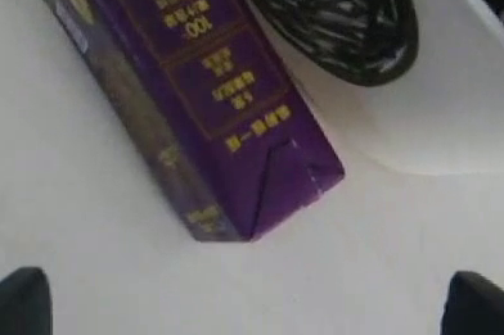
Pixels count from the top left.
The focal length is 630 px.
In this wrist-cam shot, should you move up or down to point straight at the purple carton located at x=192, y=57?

Up.

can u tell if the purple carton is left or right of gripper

Left.

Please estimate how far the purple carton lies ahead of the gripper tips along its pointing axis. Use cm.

4.6 cm.

